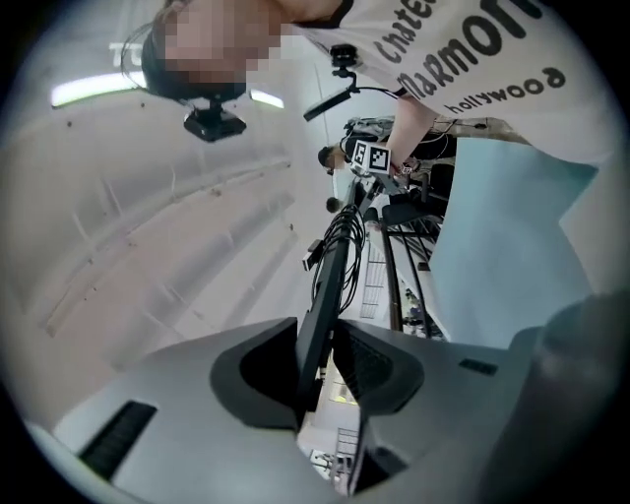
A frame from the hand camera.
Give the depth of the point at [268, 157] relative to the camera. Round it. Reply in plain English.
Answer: Somewhere near 11 ft.
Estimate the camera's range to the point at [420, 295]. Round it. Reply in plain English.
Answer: Approximately 4 ft.
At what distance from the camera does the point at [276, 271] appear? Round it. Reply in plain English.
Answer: That's 14 ft.
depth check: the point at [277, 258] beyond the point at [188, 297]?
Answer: Yes
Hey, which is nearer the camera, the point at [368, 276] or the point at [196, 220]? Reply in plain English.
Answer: The point at [196, 220] is in front.
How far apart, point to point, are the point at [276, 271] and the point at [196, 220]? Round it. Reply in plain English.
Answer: It comes to 9 ft.
